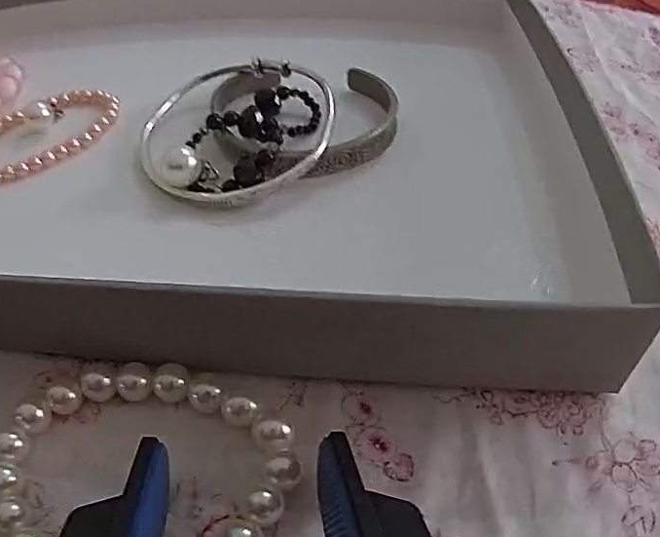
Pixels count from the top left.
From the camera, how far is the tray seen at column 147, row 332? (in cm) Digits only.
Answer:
13.1
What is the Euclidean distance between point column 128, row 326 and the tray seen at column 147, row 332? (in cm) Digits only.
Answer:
0.5
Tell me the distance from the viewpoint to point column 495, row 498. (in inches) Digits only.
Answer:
4.9
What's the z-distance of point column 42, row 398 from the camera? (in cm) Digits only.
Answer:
13.8
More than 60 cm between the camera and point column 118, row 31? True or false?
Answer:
False.
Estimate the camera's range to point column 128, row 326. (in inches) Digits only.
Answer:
5.1
